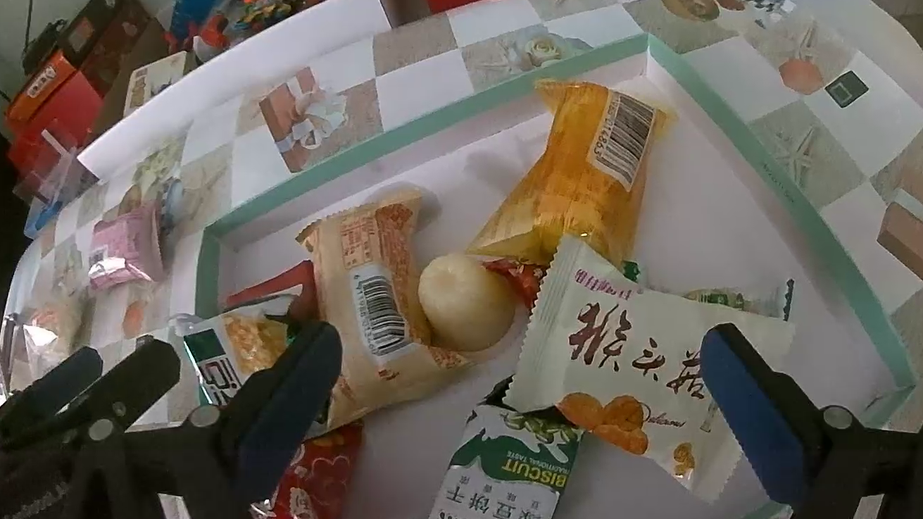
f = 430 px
What's the minimum gripper opening that fits around the round bun (centimeters)? Leave out the unit. 3.8
Pick the nearer of the green biscuit pack at (x=503, y=497) and the shallow mint-rimmed box. green biscuit pack
Using depth, how far is the yellow pack at (x=581, y=172) from the green biscuit pack at (x=503, y=497) (centimeters)? Leave out the unit. 12.4
